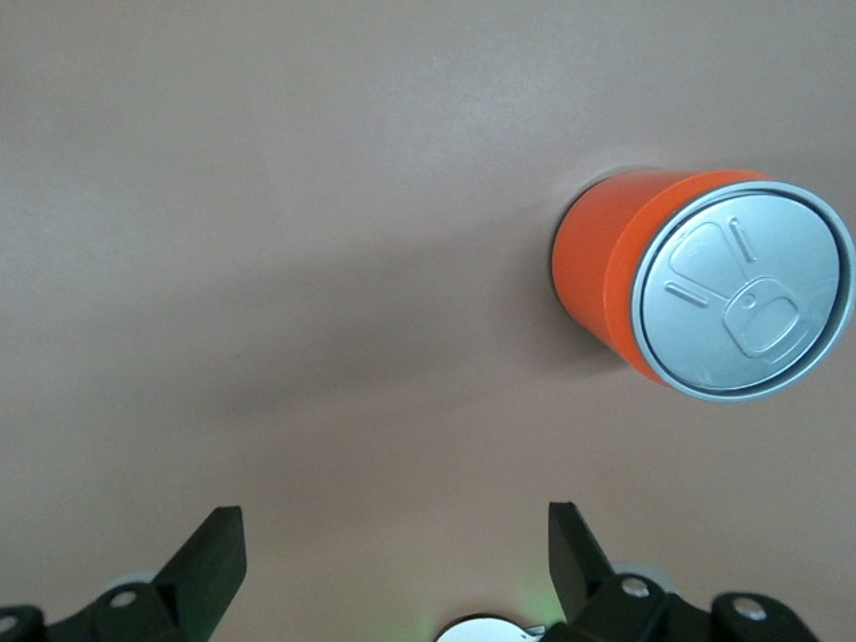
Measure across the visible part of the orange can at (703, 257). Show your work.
Real size ≈ 17.1 cm
Edges: (703, 171), (703, 397)
Apparent size = 397 − 171 = 226 px
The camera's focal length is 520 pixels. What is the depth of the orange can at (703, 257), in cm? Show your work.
Distance = focal length × real size ÷ apparent size = 520 × 17.1 ÷ 226 = 39.3 cm
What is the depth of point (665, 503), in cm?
66.0
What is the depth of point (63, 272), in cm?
56.0
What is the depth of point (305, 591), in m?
0.683
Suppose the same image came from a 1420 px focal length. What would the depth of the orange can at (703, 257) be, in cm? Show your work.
Distance = focal length × real size ÷ apparent size = 1420 × 17.1 ÷ 226 = 107.4 cm
